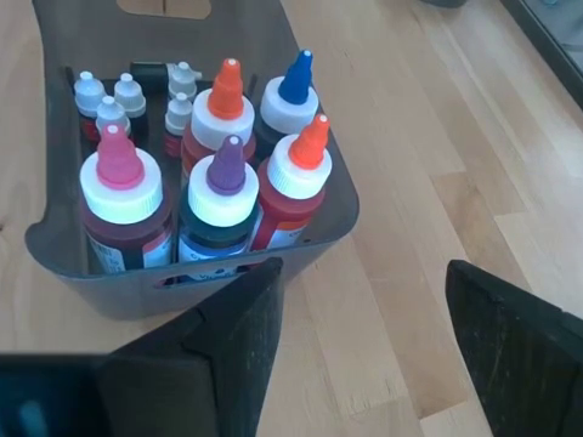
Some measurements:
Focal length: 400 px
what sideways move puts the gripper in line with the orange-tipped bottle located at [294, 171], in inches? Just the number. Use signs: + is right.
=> -1.0
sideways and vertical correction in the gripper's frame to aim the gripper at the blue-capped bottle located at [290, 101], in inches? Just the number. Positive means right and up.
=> -1.1, 1.7
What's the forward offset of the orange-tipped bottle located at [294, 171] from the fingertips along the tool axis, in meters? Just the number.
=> 0.059
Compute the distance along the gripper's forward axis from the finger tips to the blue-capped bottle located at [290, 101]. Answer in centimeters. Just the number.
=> 9.7
